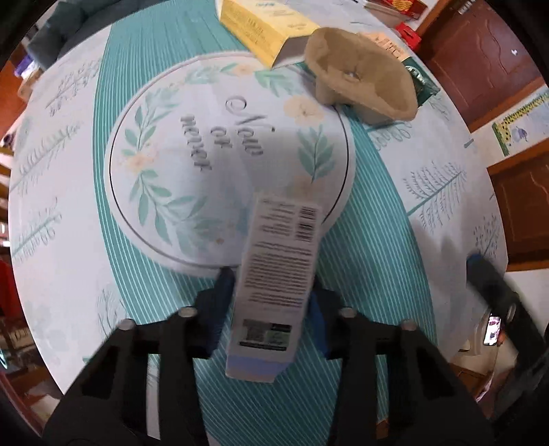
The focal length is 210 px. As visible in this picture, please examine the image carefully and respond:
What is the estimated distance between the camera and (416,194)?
0.17 meters

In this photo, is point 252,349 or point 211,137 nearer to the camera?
point 252,349

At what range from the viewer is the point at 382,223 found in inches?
6.19

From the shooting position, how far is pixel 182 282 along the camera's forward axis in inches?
5.08

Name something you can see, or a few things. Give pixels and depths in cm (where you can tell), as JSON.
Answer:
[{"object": "teal striped runner", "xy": [371, 260], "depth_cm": 15.0}, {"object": "table", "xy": [68, 260]}, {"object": "long white carton", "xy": [278, 274], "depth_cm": 9.9}, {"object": "brown paper pulp tray", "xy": [363, 81], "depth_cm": 17.9}, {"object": "yellow box", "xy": [264, 24]}, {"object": "dark green box", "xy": [422, 81], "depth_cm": 17.0}]

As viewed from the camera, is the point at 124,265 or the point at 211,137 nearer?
the point at 124,265

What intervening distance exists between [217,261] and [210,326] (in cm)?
6.6

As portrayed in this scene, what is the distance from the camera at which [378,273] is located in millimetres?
148

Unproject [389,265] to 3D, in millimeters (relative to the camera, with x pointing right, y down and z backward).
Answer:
(97, 39, -150)

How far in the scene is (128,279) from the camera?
12.2 centimetres

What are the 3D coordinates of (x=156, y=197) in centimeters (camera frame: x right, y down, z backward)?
(-8.2, -1.5, -13.7)

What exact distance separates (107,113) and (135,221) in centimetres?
12.4

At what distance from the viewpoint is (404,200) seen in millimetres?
164

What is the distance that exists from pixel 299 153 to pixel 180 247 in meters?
0.11

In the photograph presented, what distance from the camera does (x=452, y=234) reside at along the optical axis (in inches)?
6.51

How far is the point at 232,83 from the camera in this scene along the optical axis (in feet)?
0.54

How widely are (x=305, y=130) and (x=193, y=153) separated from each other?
0.306 ft

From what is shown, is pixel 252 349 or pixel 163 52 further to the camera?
pixel 163 52
